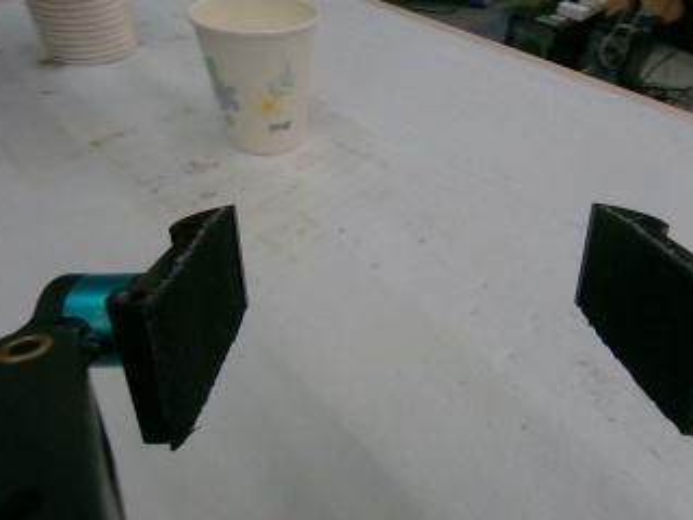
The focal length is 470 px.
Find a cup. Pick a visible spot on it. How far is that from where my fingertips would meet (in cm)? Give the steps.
Where the fingertips would meet: at (411, 286), depth ≈ 11.2 cm
Cup: at (254, 33), depth ≈ 24.8 cm
Forward = object depth - fingertip depth = 24.8 - 11.2 = 13.6 cm
Right of the fingertips ≈ -7.2 cm
Down from the fingertips ≈ -12.6 cm
Distance = √(forward² + right² + down²) = √(13.6² + (-7.2)² + (-12.6)²) = 19.9 cm
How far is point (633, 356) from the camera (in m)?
0.095
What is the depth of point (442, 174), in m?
0.306
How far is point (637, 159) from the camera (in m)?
0.338
